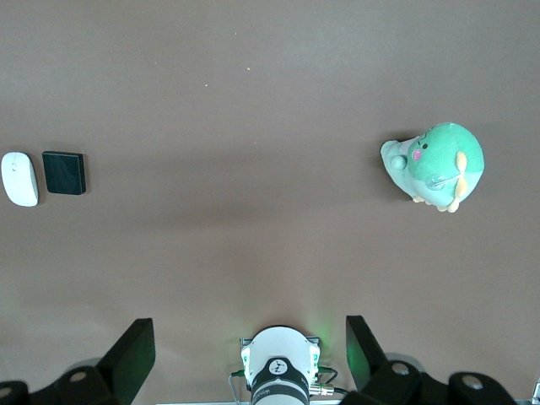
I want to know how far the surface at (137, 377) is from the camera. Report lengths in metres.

Close to 0.132 m.

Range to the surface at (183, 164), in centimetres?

I'd say 64.9 cm.

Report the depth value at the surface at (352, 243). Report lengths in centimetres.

Roughly 69.2 cm.

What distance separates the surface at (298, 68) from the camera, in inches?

It's roughly 23.1 in from the lens.

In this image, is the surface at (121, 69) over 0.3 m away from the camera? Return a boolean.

True

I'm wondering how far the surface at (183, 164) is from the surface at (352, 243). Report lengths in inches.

The distance is about 15.1 in.

